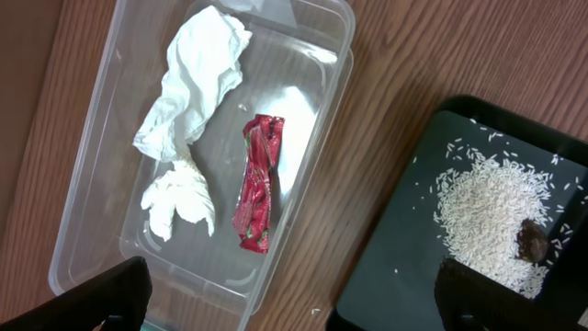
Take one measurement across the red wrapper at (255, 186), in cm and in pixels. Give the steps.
Real span ≈ 13.5 cm
Edges: (248, 249), (265, 115)
Span in pixels = √((265 - 248)² + (249 - 115)²) = 135 px
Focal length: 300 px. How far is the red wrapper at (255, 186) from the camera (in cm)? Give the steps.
Distance = focal length · real span / span in pixels = 300 · 13.5 / 135 = 30.0 cm
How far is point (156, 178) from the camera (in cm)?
34.4
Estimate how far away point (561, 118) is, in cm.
27.9
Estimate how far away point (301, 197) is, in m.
0.33
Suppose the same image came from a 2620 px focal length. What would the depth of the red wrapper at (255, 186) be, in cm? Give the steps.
Distance = focal length · real span / span in pixels = 2620 · 13.5 / 135 = 262.0 cm
